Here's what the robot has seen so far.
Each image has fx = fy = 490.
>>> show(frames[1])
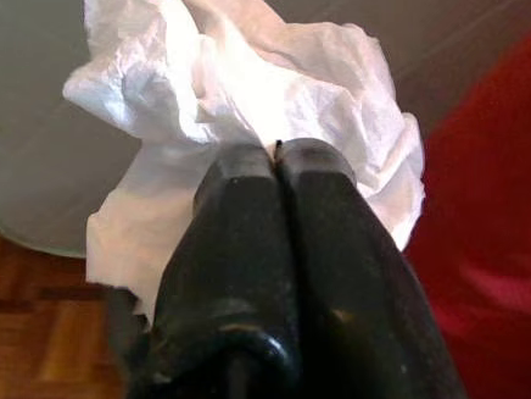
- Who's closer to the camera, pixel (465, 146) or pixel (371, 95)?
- Pixel (371, 95)
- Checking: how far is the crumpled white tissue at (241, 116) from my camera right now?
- 3.9 inches
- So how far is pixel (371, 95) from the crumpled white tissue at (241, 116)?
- 1.4 inches
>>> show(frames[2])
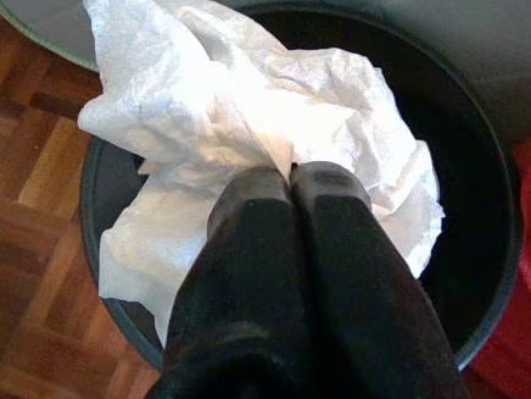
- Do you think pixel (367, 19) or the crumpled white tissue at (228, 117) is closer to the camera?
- The crumpled white tissue at (228, 117)
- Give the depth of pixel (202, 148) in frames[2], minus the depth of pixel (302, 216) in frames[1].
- 1.5 inches
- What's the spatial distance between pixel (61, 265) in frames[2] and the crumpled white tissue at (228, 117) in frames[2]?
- 22.2 inches
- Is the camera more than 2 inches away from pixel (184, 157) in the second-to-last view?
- Yes
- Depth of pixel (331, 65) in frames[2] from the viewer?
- 4.8 inches
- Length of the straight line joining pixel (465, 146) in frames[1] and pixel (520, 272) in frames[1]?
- 3.9 inches
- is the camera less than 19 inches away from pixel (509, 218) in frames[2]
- Yes
